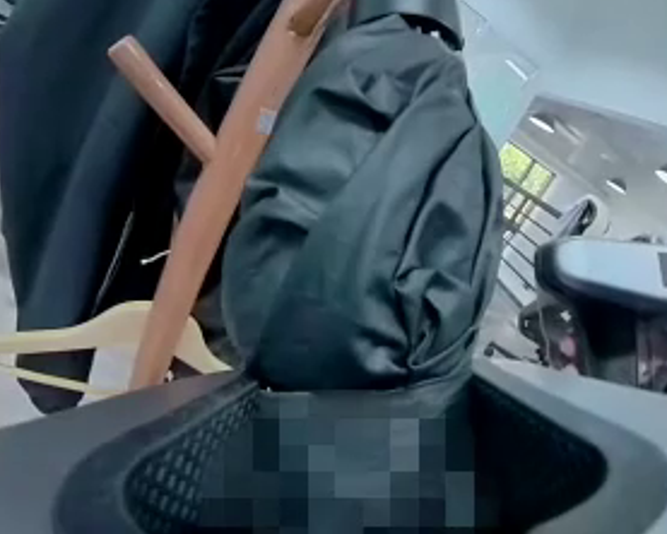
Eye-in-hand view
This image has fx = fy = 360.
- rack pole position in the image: x=309, y=8
